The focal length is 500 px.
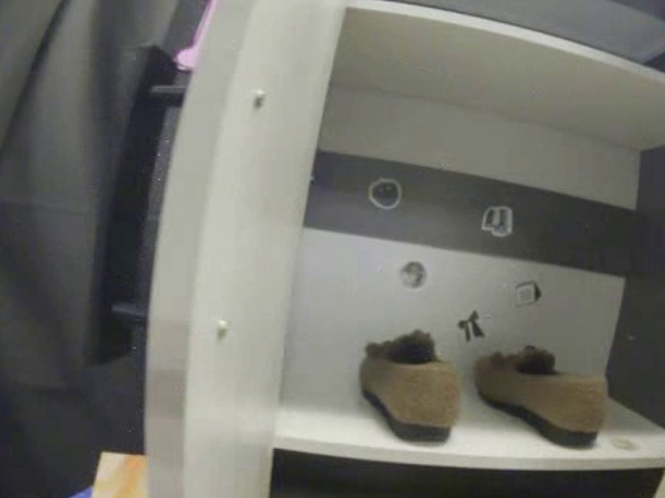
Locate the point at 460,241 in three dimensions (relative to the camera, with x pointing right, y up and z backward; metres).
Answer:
(0.184, 0.014, -0.692)

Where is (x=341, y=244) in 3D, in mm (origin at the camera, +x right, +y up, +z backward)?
(13, 8, -694)

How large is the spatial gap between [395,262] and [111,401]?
0.686 metres

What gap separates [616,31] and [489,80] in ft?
0.875

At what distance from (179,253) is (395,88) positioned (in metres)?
0.571

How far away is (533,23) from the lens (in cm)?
62.8

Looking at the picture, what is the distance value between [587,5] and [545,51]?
0.225 meters

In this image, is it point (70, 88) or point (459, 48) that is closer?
point (459, 48)

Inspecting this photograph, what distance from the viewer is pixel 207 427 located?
0.181 m

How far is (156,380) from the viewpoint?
0.151 metres

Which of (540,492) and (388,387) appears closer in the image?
(388,387)

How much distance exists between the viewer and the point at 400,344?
1.824ft

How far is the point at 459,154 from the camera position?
69.0 cm

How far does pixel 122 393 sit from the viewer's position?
0.923 metres

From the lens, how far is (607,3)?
20.14 inches

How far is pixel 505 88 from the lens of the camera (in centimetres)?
56.3

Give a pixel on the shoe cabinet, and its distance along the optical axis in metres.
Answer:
(513, 37), 0.421 metres

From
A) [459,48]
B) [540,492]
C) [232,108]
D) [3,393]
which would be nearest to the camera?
[232,108]
